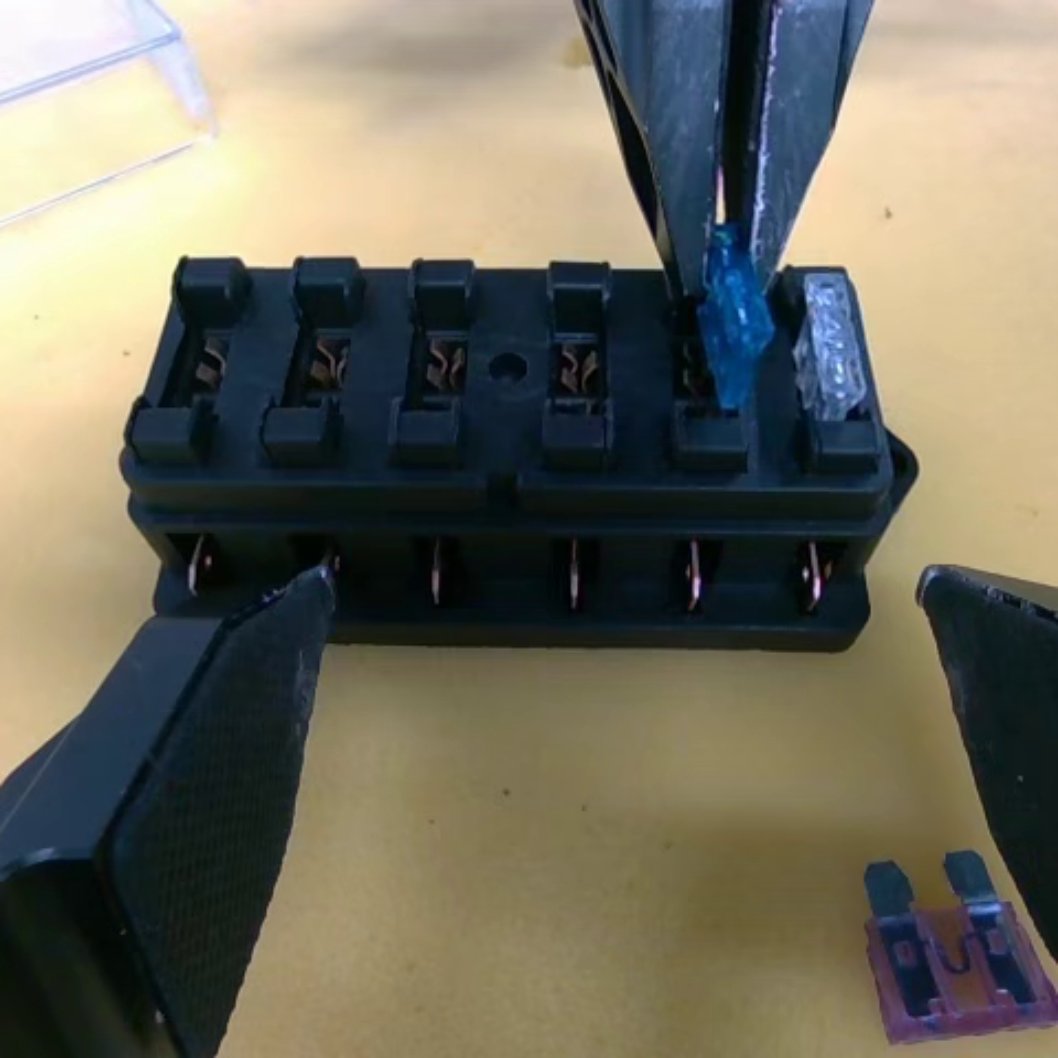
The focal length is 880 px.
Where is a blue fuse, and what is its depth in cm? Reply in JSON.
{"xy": [737, 342], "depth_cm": 9.3}
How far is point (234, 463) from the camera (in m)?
0.099
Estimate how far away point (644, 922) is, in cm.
9.7
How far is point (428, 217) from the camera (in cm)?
16.3
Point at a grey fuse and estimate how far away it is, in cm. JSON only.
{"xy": [834, 351], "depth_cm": 10.0}
